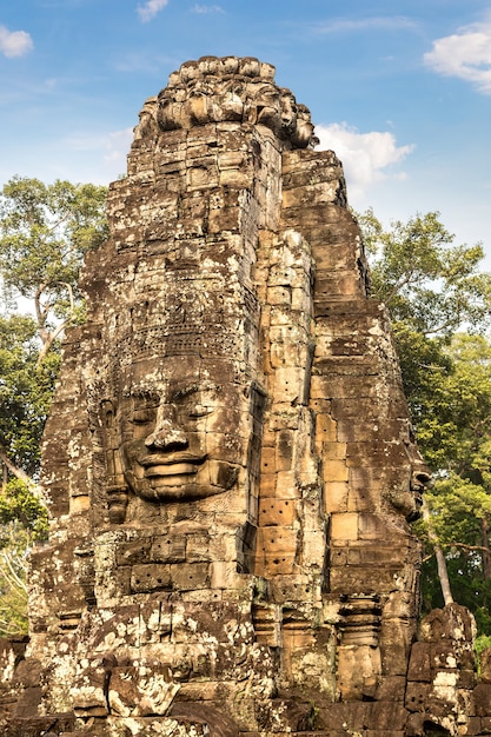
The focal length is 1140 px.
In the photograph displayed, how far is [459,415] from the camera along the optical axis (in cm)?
2391

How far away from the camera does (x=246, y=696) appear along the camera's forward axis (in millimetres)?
10883

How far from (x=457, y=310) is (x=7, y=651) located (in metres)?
14.4

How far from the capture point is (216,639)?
436 inches

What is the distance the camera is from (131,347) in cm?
1292

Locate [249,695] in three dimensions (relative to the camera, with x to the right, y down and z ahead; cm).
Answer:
(3, 311, 1089)

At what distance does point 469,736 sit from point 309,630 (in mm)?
1953

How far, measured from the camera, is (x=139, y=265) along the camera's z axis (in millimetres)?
13281

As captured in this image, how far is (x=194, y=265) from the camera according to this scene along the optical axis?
12.9 m

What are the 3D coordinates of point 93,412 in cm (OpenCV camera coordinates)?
(-179, 52, 1350)

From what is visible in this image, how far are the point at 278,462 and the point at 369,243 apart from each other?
1344 cm

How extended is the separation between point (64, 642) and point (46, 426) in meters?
3.84

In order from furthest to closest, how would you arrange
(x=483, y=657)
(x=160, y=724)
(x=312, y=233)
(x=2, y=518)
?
(x=2, y=518)
(x=312, y=233)
(x=483, y=657)
(x=160, y=724)

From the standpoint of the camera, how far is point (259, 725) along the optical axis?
1075cm

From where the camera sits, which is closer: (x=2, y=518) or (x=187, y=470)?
(x=187, y=470)

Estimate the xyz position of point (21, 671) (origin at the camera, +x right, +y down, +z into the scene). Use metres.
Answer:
(-2.71, 3.67, 13.84)

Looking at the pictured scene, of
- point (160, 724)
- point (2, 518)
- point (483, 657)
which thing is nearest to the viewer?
point (160, 724)

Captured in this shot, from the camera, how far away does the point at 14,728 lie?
10797 millimetres

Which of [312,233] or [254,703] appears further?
[312,233]

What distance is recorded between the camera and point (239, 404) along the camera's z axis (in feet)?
40.7

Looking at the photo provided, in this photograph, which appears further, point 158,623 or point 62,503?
point 62,503

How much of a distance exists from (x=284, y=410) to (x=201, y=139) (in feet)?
11.4

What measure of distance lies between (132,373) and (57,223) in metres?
17.3
